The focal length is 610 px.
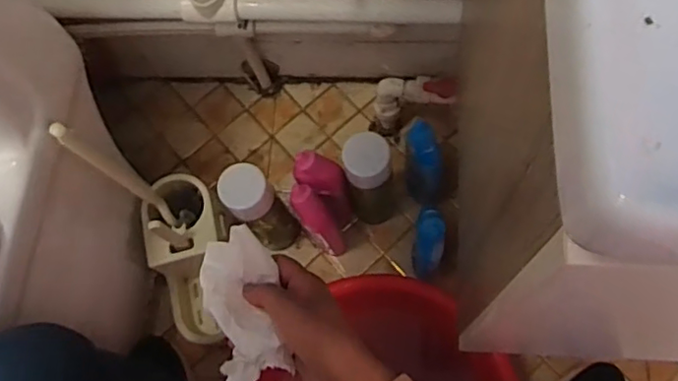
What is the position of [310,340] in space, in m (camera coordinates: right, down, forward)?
(-0.020, 0.109, 0.453)

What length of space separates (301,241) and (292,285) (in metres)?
0.493

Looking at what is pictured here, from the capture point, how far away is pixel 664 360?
90.9cm

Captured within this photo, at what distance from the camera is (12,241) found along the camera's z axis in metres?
0.650

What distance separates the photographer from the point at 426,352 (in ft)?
2.964

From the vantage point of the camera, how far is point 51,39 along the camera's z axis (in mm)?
687

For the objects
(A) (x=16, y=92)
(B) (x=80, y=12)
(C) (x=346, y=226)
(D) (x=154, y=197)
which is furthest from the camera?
(C) (x=346, y=226)

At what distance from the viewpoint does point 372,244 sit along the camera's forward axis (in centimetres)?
98.2

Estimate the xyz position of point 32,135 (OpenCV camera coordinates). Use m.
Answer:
(-0.320, -0.058, 0.662)

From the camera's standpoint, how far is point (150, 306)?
99.4cm

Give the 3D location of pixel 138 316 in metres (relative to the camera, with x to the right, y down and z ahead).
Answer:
(-0.304, 0.191, 0.957)

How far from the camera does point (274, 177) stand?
1039 mm

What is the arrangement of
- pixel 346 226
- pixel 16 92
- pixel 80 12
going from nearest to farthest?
pixel 16 92 → pixel 80 12 → pixel 346 226

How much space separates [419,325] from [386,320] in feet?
0.174

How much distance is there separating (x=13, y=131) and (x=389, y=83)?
50.4 centimetres

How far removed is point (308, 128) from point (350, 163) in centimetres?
27.9

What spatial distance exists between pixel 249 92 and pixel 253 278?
636 mm

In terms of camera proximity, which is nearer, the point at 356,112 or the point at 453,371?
the point at 453,371

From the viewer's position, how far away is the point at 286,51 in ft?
3.456

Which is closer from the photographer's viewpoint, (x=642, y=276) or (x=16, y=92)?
(x=16, y=92)

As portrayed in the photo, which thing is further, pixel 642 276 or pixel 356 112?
pixel 356 112

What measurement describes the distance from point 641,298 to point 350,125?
0.534 metres

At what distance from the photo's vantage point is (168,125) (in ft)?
3.532
